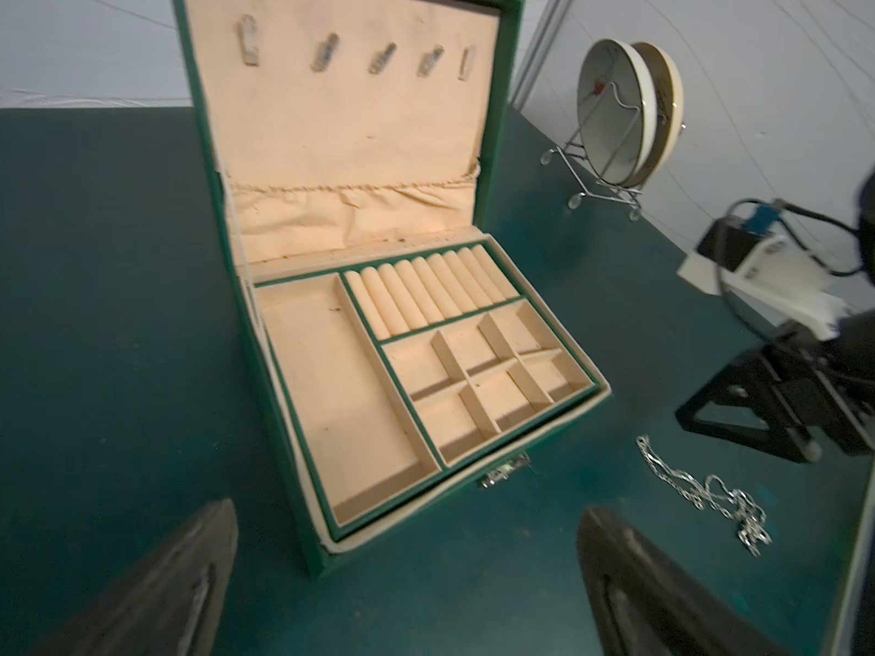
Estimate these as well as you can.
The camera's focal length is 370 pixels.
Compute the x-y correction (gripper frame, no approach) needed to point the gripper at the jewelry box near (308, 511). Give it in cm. left 4.8 cm, then down 7.0 cm
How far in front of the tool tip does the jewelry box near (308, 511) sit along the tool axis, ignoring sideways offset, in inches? about 2.2 in
